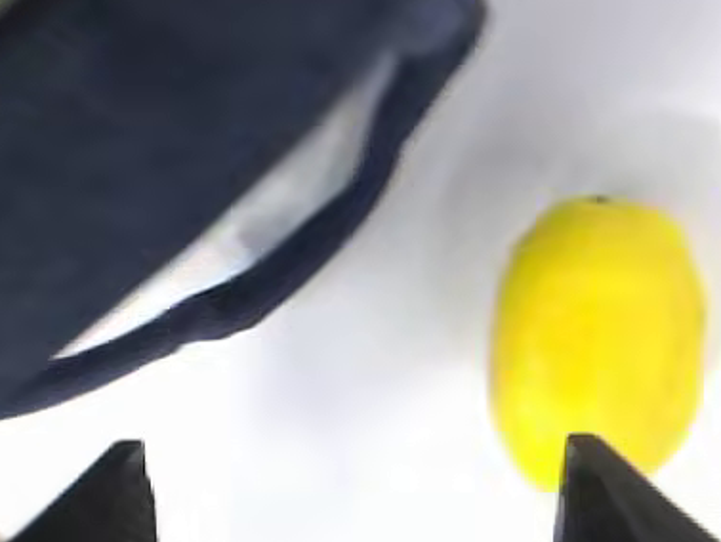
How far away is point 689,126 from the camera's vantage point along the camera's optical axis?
0.889 ft

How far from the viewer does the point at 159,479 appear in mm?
350

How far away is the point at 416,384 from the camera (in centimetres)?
30.6

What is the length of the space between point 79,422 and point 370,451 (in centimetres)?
12.5

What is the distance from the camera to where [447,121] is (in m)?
0.301

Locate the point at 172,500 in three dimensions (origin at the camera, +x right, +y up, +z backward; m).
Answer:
(-0.070, -0.086, -0.347)

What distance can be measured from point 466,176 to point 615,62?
0.055 meters

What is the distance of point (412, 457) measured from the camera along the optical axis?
0.307 meters

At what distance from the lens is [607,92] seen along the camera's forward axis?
0.281m

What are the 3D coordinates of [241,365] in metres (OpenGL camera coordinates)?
(-0.043, -0.034, -0.334)

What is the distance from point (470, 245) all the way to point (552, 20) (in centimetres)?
7.2

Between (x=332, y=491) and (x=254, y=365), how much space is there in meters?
0.052

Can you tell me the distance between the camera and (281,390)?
0.327m

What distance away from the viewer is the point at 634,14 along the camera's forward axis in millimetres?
278

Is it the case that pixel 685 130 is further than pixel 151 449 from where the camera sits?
No

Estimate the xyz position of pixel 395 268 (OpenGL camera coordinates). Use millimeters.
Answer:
(12, 1, -309)

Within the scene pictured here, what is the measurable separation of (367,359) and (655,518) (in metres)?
0.220

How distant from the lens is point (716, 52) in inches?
10.56

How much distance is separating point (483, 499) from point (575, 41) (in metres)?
0.144
